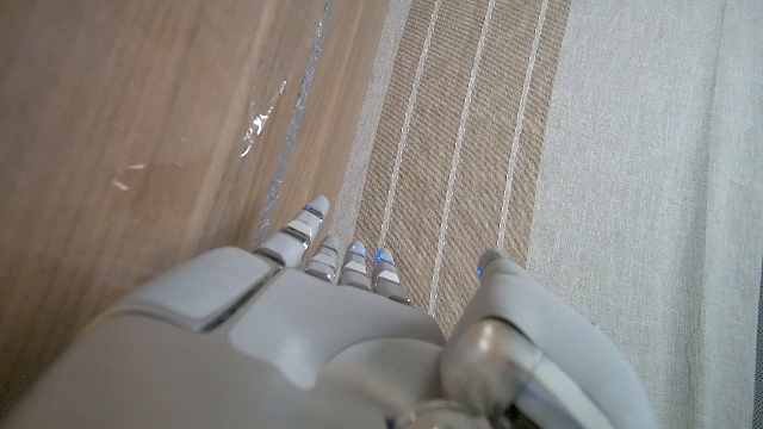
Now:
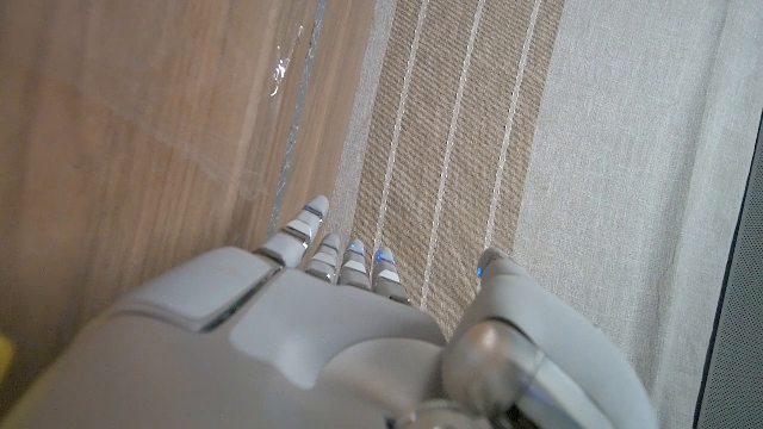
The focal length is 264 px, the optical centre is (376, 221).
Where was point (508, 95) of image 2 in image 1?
[509, 147]
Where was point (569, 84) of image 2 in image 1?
[570, 136]
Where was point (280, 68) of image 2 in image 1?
[256, 125]
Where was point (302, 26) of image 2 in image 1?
[286, 82]
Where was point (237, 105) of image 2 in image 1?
[191, 170]
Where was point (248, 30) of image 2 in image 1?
[210, 85]
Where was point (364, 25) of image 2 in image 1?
[361, 79]
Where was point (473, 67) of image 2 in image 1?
[472, 119]
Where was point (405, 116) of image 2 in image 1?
[403, 165]
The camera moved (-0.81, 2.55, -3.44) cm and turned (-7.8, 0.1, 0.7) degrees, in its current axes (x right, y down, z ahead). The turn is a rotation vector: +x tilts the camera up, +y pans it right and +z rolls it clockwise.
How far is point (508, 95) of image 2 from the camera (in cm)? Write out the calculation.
Same point in image 1: (509, 147)
Lens distortion: small, but non-square pixels can throw off triangulation
Estimated depth ~ 50.5 cm
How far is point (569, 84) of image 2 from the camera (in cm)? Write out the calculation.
Same point in image 1: (570, 136)
Lens distortion: small, but non-square pixels can throw off triangulation
Estimated depth ~ 50.5 cm
